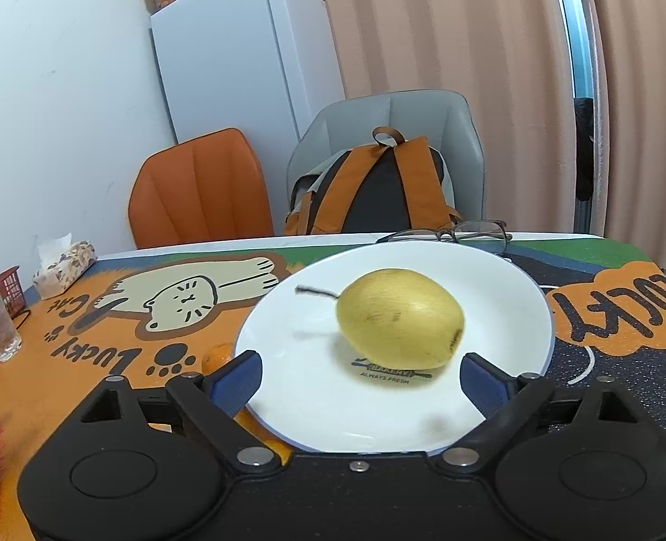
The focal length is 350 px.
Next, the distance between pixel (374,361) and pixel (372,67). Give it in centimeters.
Approximately 135.8 centimeters.
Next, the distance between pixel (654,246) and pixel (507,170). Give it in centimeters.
Approximately 86.1 centimeters.
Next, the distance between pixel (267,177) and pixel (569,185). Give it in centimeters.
Approximately 119.5 centimeters.
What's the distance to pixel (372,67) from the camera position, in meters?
1.237 meters from the camera.
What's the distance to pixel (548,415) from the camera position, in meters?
I'd estimate 0.074 meters.
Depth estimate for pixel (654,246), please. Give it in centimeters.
About 111.9 centimeters.
